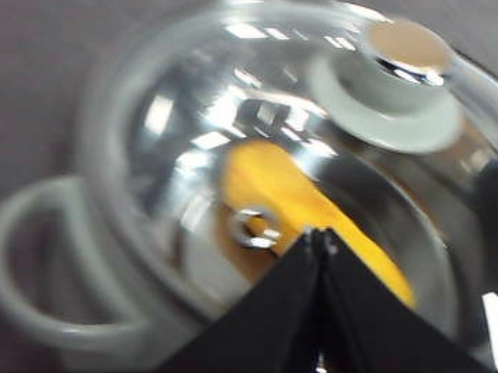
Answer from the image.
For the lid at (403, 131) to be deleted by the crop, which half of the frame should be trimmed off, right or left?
right
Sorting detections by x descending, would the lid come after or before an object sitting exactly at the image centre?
before
